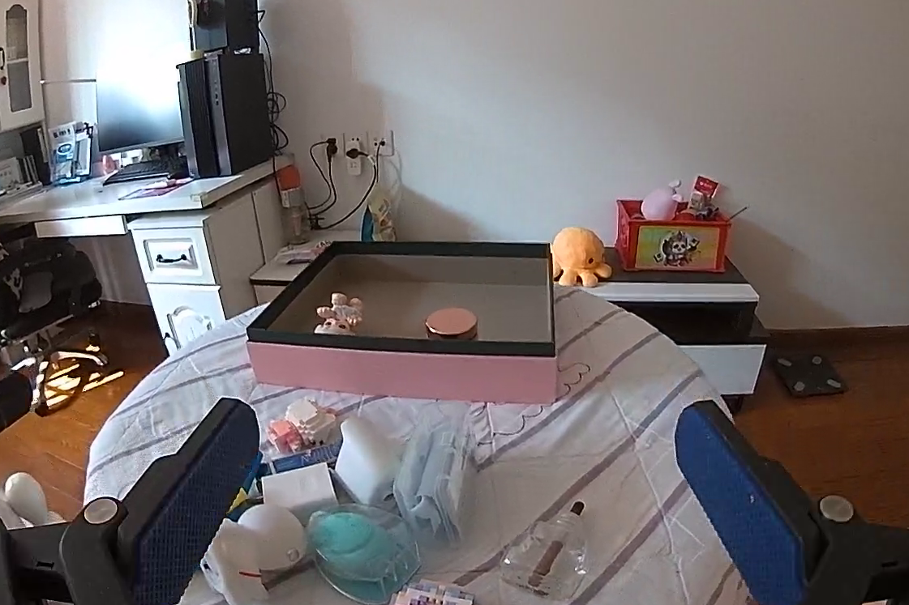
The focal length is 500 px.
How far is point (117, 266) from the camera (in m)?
2.036
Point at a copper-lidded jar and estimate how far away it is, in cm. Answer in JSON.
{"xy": [452, 325], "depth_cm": 43.1}
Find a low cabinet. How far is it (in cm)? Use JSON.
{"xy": [683, 300], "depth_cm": 125.4}
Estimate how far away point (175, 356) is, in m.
0.485
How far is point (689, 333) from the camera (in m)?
1.294
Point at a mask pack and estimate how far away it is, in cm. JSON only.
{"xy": [432, 475], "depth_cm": 27.5}
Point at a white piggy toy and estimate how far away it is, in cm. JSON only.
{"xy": [250, 551], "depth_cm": 22.4}
